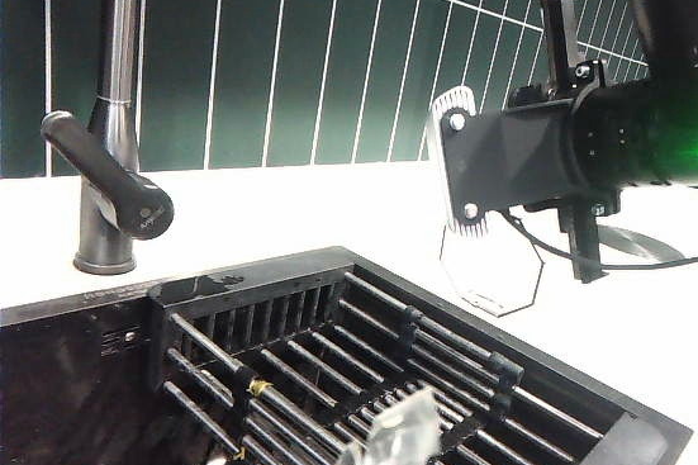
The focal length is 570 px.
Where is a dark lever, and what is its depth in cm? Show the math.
Position in the image: (131, 200)
Opposite edges: (41, 127), (164, 230)
Size in the image = √((164 - 41)² + (230 - 127)²) = 160 px
Physical size ≈ 10.8 cm
Distance = focal length · physical size / size in the image = 570 · 10.8 / 160 = 38.5 cm
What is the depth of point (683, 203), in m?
1.407
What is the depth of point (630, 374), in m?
0.523
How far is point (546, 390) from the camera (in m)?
0.486
